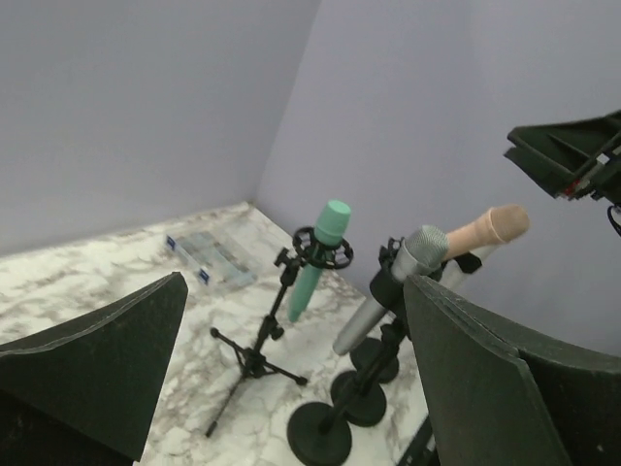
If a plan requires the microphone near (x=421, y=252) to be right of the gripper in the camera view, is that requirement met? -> Yes
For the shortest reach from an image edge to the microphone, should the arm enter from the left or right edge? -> Right
